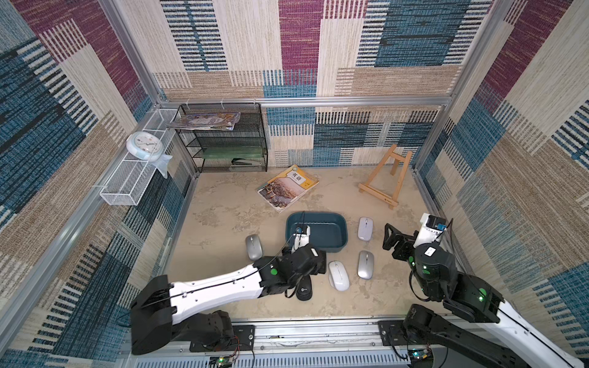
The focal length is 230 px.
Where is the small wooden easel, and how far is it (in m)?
(372, 192), 1.065 m
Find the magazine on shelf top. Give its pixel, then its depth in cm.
(224, 121), 88.7 cm
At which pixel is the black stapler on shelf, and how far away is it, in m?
(236, 161), 1.108 m
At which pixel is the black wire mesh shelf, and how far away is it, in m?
(242, 148), 1.138 m
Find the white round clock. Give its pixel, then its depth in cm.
(148, 147), 76.6 cm
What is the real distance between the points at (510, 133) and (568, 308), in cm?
48.9
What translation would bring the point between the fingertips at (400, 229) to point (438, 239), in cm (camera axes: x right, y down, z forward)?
3.0, 0.2, -13.5
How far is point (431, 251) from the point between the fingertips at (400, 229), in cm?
20.1
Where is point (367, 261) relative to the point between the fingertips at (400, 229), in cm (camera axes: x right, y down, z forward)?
-3.8, 15.5, 19.9
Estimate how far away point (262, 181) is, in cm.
117.3
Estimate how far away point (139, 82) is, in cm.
84.7
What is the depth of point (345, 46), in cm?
80.6
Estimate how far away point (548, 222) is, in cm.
61.6
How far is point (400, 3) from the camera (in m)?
0.717
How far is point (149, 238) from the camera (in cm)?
88.4
